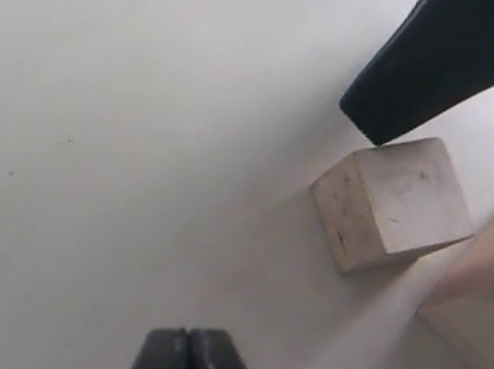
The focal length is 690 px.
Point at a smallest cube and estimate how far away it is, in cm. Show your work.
Pixel: (392, 202)
Edge pixels: (324, 226), (457, 182)
Span in pixels = sqrt((457 - 324)^2 + (226 - 182)^2) = 140 px
True span: about 5.2 cm
Depth = focal length * true span / span in pixels = 690 * 5.2 / 140 = 25.6 cm
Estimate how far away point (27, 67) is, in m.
0.28
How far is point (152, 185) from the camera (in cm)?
27.3
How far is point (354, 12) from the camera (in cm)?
32.3
